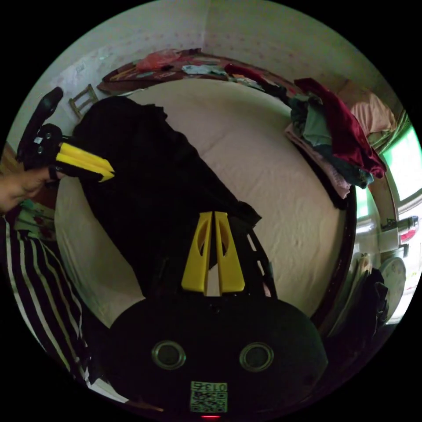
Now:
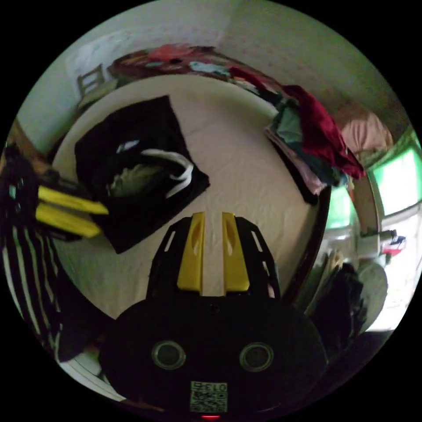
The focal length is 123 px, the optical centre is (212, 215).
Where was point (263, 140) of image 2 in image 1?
[287, 144]
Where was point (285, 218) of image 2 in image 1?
[320, 230]
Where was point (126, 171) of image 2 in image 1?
moved
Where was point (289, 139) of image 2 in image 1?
[317, 142]
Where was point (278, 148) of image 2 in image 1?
[302, 150]
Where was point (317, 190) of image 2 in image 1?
[346, 194]
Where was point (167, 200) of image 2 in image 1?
moved
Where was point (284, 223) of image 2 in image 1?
[320, 236]
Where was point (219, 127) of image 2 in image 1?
[239, 135]
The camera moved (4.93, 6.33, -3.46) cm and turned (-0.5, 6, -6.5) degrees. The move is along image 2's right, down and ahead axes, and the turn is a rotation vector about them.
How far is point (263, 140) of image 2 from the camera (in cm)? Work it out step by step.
In image 1: (287, 144)
Lens distortion: too large to triangulate
Depth ~ 38.1 cm
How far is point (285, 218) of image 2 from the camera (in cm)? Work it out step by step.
In image 1: (320, 230)
Lens distortion: too large to triangulate
Depth ~ 32.9 cm
